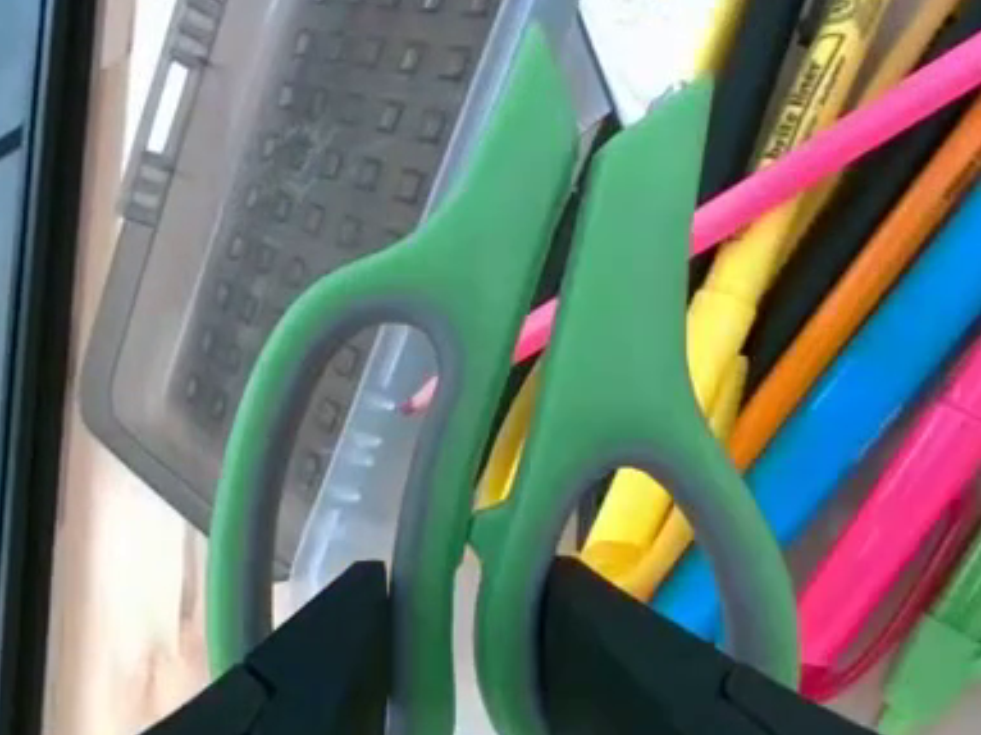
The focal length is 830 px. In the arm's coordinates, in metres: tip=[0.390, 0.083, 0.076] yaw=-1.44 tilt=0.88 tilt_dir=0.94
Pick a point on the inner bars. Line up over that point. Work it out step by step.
Inner bars: at (426, 564)
Spot straight below the gripper: (469, 600)
Offset right in the picture ≈ 0.002 m
Offset up in the picture ≈ 0.004 m
Picture right, in the arm's axes = (cos(yaw), sin(yaw)) = (cos(-1.44), sin(-1.44)) = (0.130, -0.991)
Picture up, in the arm's axes = (-sin(yaw), cos(yaw)) = (0.991, 0.130)
Move = offset right × picture right + offset up × picture up = 0.002 × (0.130, -0.991) + 0.004 × (0.991, 0.130) = (0.004, -0.001) m
Goal = tip + move = (0.390, 0.083) + (0.004, -0.001) = (0.394, 0.082) m
Distance to move = √(0.004² + (-0.001)²) = 0.004 m
Lined up to begin with (within 0.02 m)? 0.004 < 0.02, so yes
